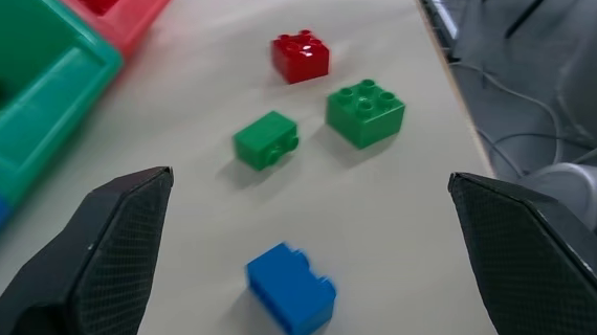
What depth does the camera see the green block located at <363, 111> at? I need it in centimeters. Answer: 22.0 cm
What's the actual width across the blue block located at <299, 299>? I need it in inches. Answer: 0.8 in
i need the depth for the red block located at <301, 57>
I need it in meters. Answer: 0.273 m
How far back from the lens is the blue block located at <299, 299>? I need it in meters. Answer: 0.150 m
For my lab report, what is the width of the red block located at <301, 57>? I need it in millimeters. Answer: 37 mm
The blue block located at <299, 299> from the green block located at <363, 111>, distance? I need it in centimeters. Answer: 11.0 cm
